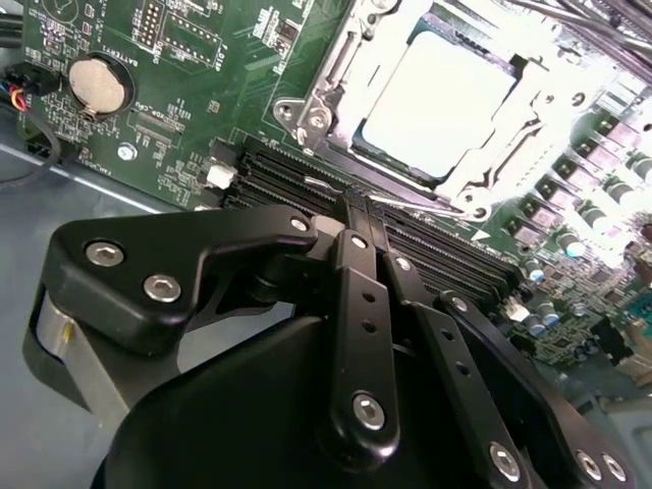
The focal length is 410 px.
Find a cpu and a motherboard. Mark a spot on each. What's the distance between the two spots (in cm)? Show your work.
Cpu: at (438, 96), depth ≈ 14.2 cm
Motherboard: at (183, 60), depth ≈ 14.7 cm
Gap in the image plane ≈ 9.3 cm
Depth gap = 14.7 - 14.2 = 0.5 cm
Total distance = √(gap in the image plane² + depth gap²) = √(9.3² + 0.5²) = 9.3 cm
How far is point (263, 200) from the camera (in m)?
0.174
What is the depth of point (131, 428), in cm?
5.4
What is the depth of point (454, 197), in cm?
16.8
